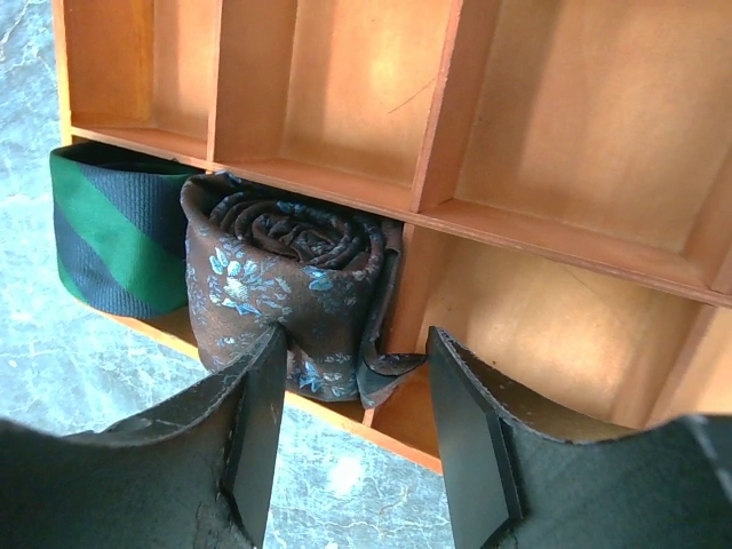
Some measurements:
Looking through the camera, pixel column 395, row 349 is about 16.3 centimetres away.
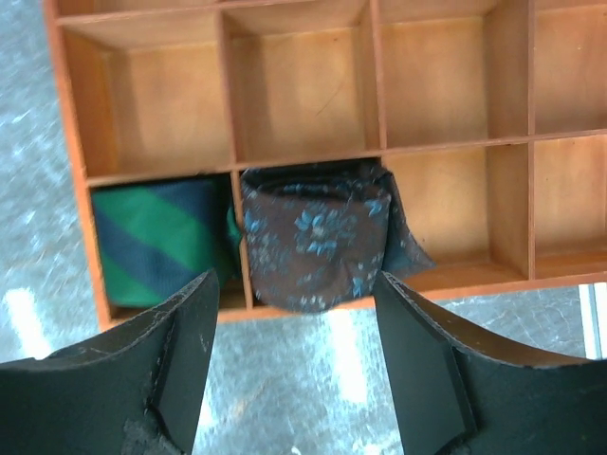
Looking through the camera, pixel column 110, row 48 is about 23.0 centimetres away.
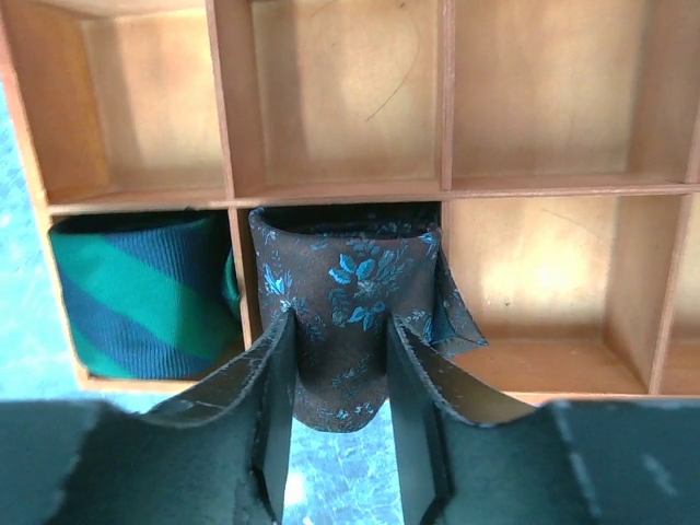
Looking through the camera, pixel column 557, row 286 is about 20.9 centimetres away.
